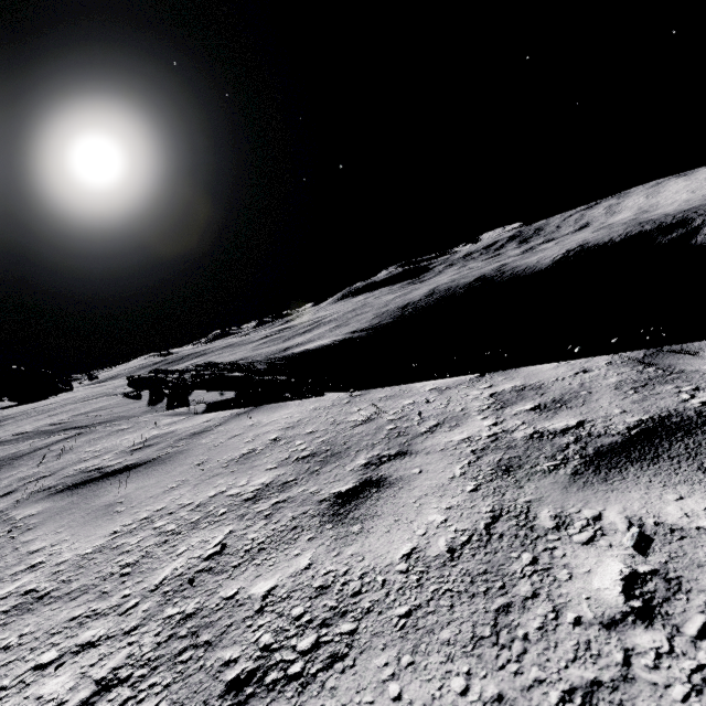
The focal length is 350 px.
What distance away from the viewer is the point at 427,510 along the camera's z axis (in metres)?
1.43

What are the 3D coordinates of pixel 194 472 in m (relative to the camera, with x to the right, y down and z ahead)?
(-1.24, 0.94, 2.77)

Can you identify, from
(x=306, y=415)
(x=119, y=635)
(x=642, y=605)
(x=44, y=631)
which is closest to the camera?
(x=642, y=605)

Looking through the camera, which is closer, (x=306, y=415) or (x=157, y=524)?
(x=157, y=524)

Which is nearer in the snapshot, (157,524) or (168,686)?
(168,686)

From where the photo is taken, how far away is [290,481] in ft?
7.02

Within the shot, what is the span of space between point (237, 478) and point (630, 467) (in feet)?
7.19

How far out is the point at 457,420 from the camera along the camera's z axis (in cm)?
242

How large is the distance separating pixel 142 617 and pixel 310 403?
9.24ft

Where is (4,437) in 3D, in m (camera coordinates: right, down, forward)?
(-11.00, 2.67, 11.16)

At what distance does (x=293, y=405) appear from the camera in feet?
13.6

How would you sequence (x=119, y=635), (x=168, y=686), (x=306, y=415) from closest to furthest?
1. (x=168, y=686)
2. (x=119, y=635)
3. (x=306, y=415)

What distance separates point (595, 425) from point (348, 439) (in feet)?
5.02

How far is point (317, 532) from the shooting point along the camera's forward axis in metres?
1.49

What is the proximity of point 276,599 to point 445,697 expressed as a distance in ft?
2.02

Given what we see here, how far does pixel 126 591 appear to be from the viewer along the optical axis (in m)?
1.43

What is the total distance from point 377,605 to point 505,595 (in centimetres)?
35

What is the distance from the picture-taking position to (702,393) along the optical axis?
1.82 metres

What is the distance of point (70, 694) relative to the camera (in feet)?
3.26

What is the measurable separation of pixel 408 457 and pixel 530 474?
689 mm

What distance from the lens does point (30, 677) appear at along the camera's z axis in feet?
3.60

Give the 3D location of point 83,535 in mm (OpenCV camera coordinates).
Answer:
(-1661, 1124, 2174)

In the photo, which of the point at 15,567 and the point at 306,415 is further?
the point at 306,415
